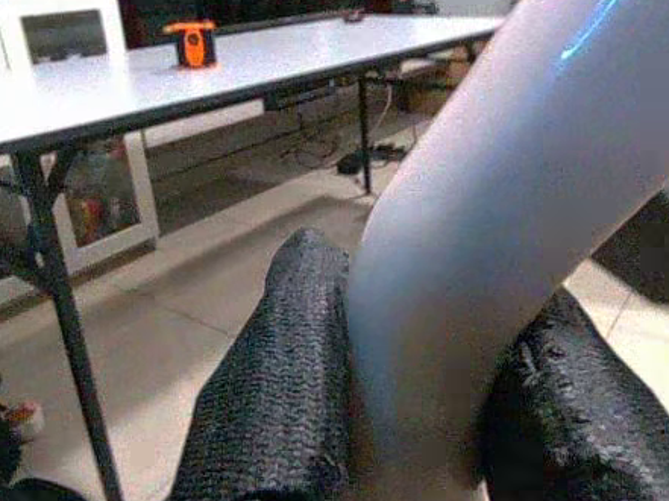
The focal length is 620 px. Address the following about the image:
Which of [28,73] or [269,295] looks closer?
[269,295]

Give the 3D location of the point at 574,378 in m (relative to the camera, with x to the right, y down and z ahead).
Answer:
(0.024, 0.013, 0.062)

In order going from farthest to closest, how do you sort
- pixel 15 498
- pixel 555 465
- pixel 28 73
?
1. pixel 28 73
2. pixel 15 498
3. pixel 555 465

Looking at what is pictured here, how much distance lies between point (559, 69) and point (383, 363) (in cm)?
3.6

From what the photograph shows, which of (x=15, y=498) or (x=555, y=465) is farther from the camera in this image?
(x=15, y=498)

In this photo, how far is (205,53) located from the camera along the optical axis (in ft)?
3.684

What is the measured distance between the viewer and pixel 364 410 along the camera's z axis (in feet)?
0.240

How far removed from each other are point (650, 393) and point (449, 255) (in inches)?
1.01

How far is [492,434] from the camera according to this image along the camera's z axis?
0.070m

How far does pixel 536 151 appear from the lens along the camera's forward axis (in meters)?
0.060

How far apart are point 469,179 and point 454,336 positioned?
0.017 metres

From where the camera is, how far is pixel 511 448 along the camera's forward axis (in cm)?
6.6

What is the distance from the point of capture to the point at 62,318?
87.0 centimetres

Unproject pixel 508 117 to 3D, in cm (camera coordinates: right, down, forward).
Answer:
(1.7, -1.3, 6.1)

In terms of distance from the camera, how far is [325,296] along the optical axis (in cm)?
7.4

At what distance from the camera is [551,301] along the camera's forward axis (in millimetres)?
72

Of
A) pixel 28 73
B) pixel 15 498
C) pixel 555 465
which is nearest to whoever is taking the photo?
pixel 555 465

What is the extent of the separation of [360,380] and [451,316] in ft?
0.046

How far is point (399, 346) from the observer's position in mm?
68

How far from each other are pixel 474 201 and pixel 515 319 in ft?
0.045

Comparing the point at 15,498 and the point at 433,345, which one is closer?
the point at 433,345

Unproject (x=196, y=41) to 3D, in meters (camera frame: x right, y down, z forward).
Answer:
(-0.253, -0.383, 1.116)
